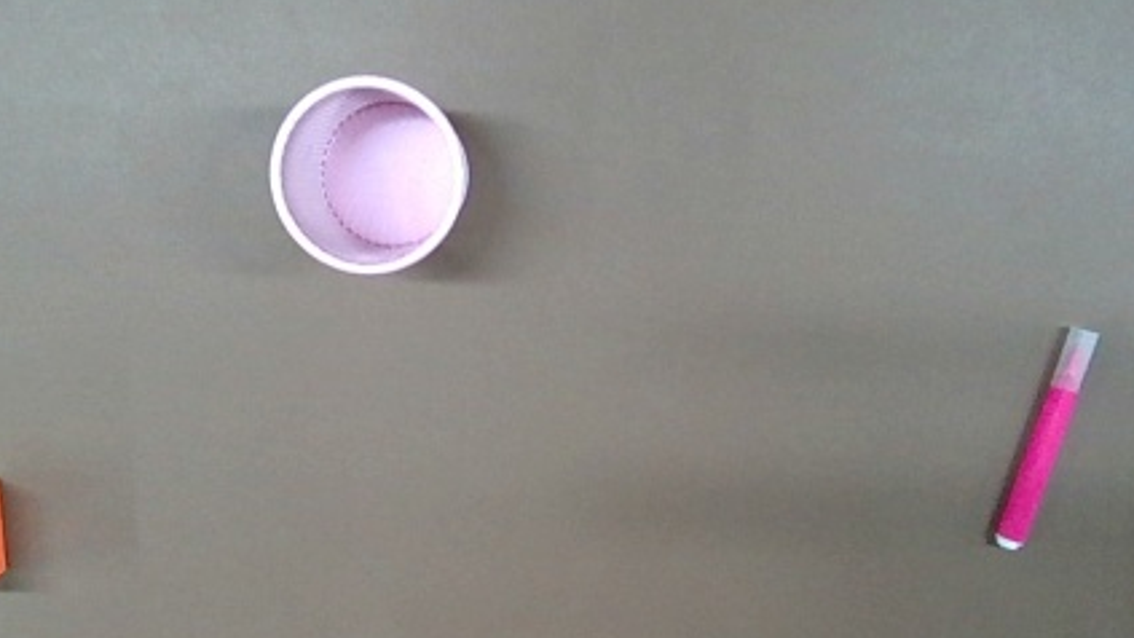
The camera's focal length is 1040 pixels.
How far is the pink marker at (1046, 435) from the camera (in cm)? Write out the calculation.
Physical span ≈ 13.3 cm
Endpoints: (1006, 549), (1085, 329)
Span in pixels = √((1085 - 1006)² + (549 - 329)²) = 234 px
Distance = focal length · physical span / span in pixels = 1040 · 13.3 / 234 = 59.1 cm
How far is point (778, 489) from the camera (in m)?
0.61
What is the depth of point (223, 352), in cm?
59.6
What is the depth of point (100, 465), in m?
0.61
